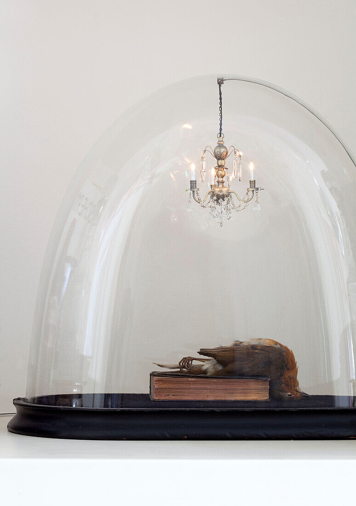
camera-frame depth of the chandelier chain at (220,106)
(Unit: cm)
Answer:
76.3
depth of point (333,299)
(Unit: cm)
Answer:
72.1
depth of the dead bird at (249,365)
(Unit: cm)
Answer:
70.0
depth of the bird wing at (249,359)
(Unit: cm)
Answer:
70.2
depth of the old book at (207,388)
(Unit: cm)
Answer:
67.9
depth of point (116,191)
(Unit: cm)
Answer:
73.6
